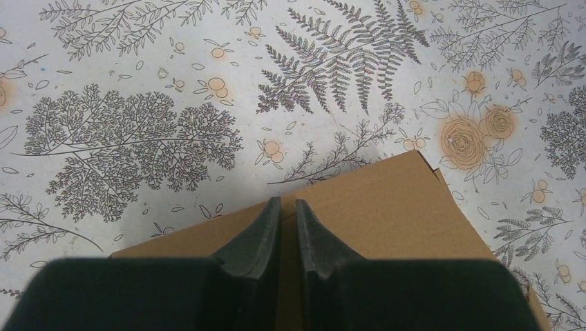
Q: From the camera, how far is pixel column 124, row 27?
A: ~8.1 inches
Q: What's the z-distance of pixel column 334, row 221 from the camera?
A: ~6.2 inches
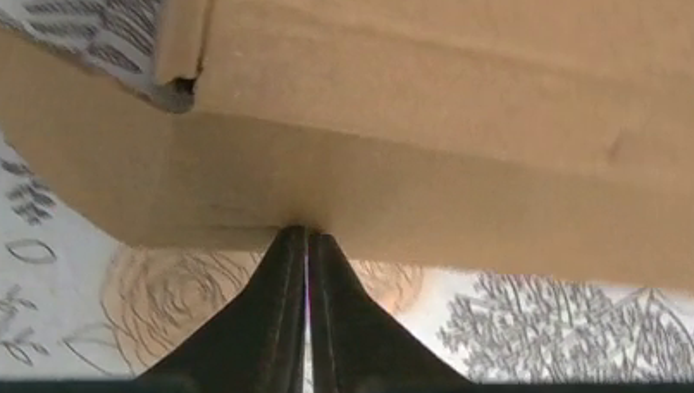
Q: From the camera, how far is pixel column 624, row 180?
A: ~6.4 inches
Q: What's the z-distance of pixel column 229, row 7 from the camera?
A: ~5.3 inches
